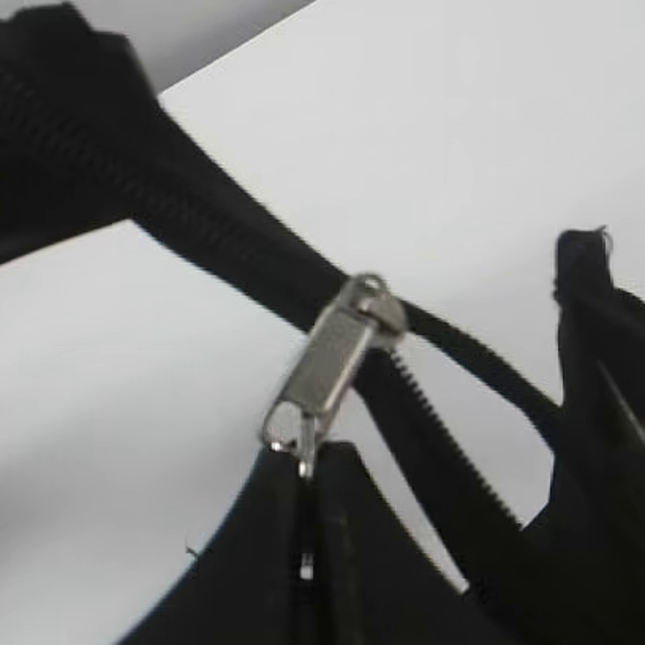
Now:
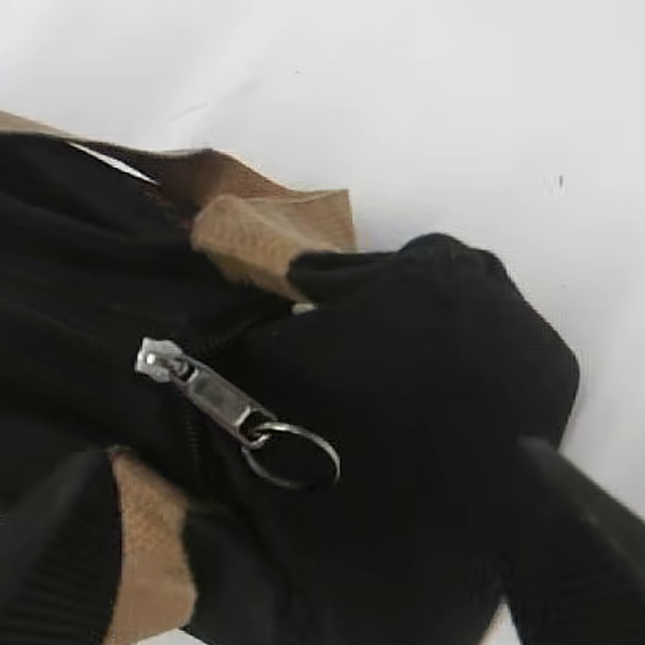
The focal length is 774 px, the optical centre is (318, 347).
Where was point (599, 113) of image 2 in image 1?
out of view
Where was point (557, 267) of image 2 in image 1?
out of view
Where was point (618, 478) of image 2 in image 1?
out of view
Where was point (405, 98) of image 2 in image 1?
out of view
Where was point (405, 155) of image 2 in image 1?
out of view
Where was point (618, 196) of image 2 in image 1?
out of view
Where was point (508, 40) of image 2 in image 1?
out of view
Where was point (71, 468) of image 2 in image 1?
on the gripper
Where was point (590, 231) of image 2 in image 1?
out of view
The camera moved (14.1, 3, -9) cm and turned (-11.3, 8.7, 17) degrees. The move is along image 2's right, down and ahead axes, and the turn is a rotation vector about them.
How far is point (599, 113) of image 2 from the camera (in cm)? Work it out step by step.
Match in image 1: out of view, so can't triangulate
Depth: about 33.4 cm
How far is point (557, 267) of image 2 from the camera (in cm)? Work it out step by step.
Match in image 1: out of view, so can't triangulate
Depth: about 32.2 cm
